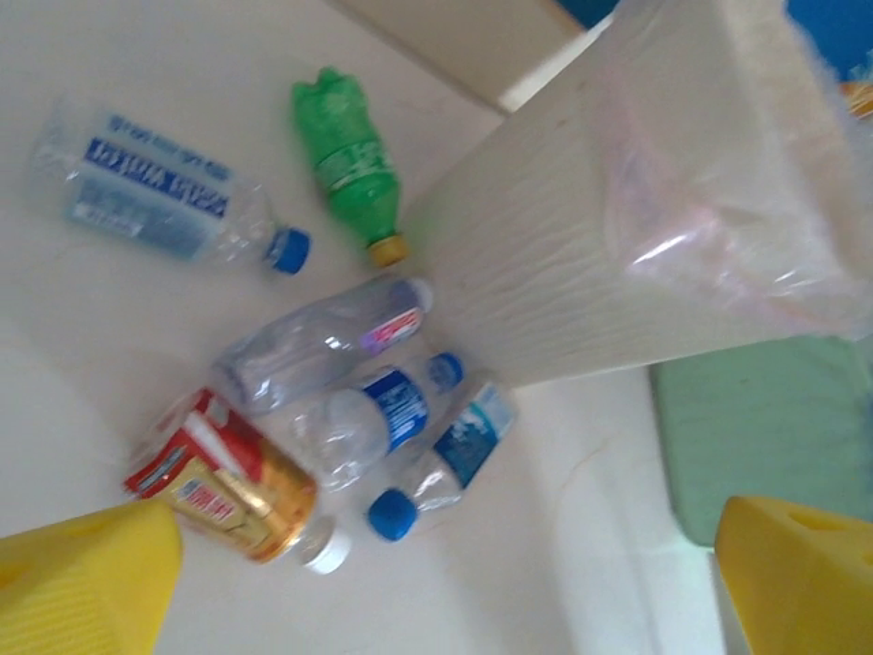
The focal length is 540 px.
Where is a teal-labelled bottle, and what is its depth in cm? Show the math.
Position in the image: (349, 160)
Opposite edges: (317, 80), (393, 263)
Size in pixels = √((393 - 317)² + (263 - 80)²) = 198 px
Actual size ≈ 15.5 cm
Depth = focal length × actual size / size in pixels = 540 × 15.5 / 198 = 42.3 cm
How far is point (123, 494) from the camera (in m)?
0.294
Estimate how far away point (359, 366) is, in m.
0.374
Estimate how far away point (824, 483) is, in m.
0.541
